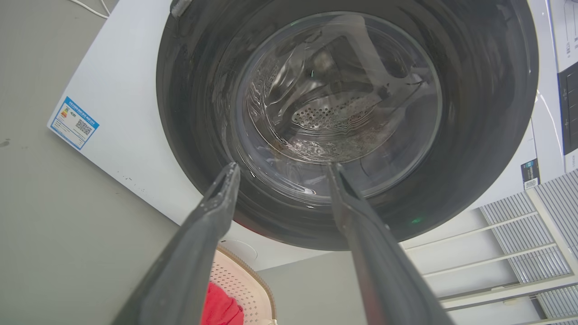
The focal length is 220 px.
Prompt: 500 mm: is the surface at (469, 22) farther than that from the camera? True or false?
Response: false

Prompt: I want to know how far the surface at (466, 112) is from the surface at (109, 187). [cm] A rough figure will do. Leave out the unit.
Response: 70

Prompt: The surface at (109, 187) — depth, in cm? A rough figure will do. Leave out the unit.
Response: 50

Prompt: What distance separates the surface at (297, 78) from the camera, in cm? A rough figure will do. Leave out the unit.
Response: 36

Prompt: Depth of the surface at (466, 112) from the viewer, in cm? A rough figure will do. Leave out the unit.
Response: 28

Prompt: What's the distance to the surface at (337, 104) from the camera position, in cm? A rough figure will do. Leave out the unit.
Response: 38

